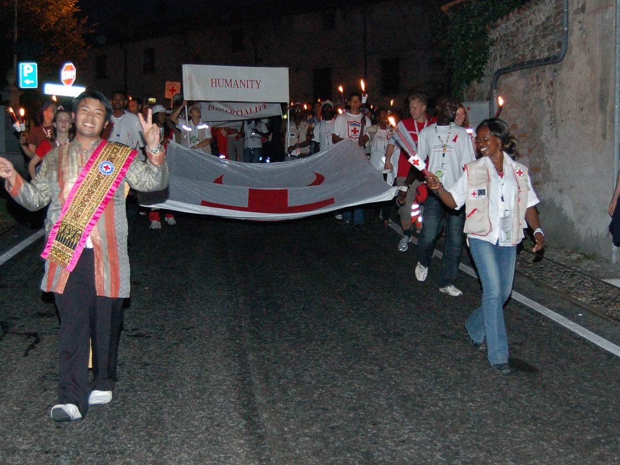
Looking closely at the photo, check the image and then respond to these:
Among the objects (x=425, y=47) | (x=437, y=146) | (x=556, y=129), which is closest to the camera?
(x=437, y=146)

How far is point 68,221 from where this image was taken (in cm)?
462

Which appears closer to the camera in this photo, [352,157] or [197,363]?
[197,363]

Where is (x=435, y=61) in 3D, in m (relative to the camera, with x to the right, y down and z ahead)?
(3.66, -4.98, 22.35)

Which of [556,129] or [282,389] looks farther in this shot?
[556,129]

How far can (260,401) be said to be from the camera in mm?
4888

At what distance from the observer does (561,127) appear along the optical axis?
11145 millimetres

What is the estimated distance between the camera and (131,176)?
4.78 metres

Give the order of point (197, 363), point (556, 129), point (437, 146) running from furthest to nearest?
point (556, 129) > point (437, 146) > point (197, 363)

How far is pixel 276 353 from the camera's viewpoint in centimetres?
591

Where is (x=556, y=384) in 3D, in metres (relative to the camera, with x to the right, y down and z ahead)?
(1.67, 1.03, 5.26)

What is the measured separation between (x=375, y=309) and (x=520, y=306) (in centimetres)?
143

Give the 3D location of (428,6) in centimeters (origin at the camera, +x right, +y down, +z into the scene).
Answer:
(589, -1125, 3820)

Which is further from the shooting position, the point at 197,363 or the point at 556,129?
the point at 556,129

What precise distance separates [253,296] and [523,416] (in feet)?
11.7

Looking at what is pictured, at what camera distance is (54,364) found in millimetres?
5569

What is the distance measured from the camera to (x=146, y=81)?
5194cm

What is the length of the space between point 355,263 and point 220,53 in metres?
39.6

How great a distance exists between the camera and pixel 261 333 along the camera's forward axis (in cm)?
641

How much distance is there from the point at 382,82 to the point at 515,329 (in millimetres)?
34788

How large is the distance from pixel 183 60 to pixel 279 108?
33965mm

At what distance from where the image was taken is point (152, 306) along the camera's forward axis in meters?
7.25

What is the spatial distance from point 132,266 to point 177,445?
5.11 m
